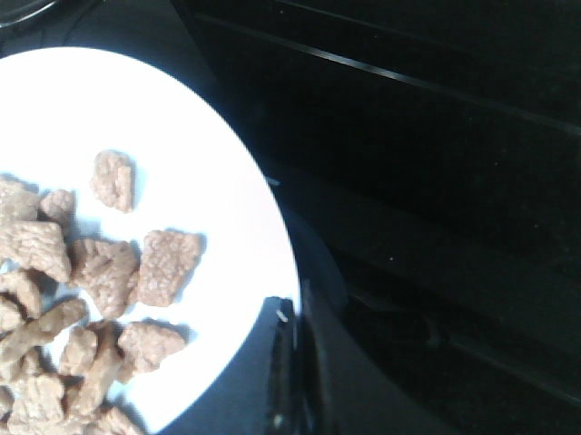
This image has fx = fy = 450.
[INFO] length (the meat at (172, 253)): 0.026 m.
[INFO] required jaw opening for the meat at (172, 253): 0.017 m.
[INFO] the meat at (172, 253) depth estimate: 0.159 m.
